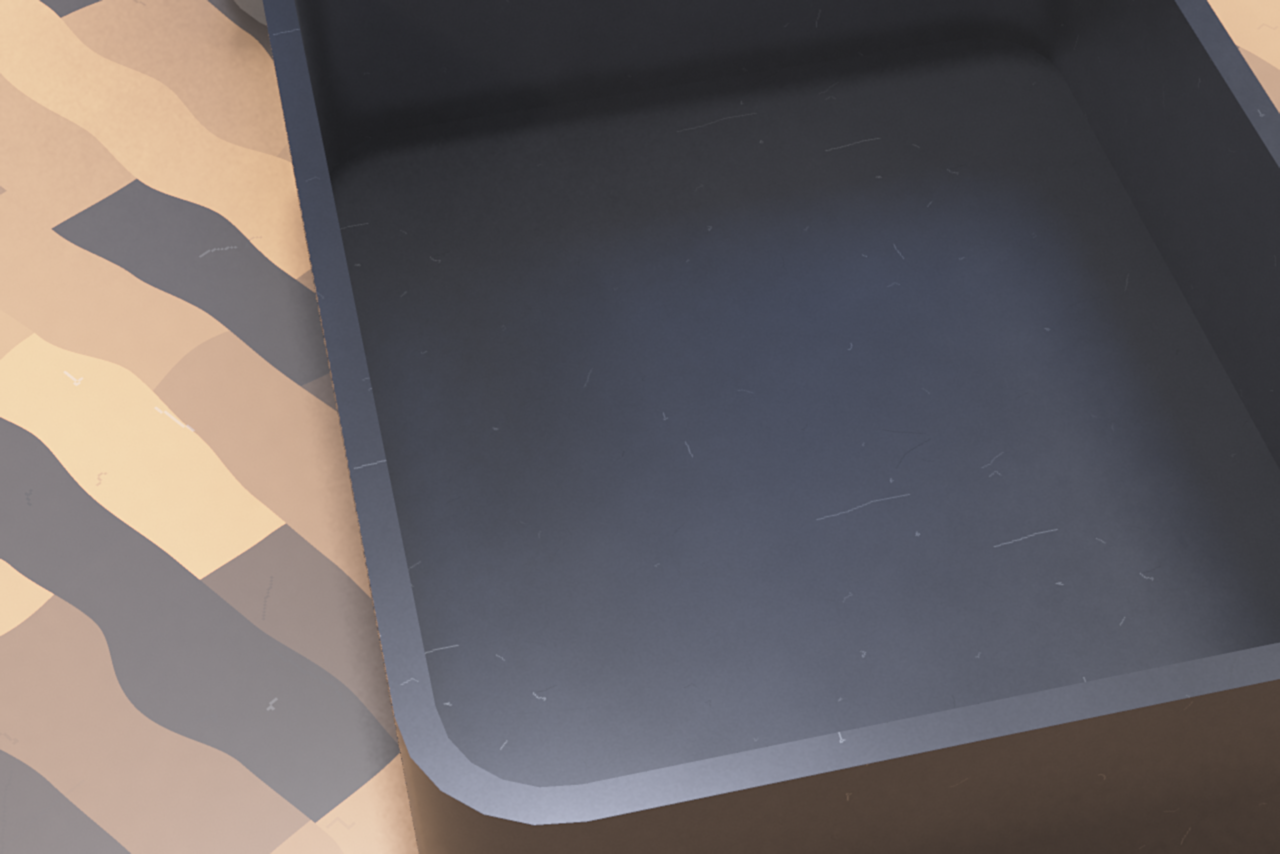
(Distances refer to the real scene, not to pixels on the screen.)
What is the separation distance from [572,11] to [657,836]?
0.916 feet

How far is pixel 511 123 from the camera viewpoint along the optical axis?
0.630m

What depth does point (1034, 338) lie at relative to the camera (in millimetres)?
571

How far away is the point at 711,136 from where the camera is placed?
625 mm

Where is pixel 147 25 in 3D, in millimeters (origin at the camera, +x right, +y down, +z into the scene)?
(-148, -121, 668)

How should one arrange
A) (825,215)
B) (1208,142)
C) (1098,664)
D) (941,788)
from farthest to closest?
(825,215) > (1208,142) > (1098,664) > (941,788)

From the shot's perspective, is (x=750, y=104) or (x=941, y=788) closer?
(x=941, y=788)

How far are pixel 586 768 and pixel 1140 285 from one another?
0.674 feet

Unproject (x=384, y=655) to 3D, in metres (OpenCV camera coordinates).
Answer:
(-0.049, 0.044, 0.424)

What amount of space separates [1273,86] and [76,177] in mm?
342

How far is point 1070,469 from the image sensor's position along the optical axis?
542 millimetres

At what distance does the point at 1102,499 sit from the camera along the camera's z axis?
535 mm

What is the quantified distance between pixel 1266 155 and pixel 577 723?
0.677 feet

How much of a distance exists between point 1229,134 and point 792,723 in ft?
0.585

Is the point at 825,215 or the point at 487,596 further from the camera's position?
the point at 825,215

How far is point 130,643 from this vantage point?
51.6cm

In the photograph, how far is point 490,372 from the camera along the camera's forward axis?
56.7 centimetres

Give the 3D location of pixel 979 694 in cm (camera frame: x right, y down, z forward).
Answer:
(7.6, 6.0, 49.9)

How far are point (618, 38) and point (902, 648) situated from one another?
20.8 cm

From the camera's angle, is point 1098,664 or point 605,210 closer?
point 1098,664

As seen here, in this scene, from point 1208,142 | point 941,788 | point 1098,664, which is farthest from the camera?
point 1208,142

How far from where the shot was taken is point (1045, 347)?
569 mm

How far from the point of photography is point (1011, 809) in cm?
43.1
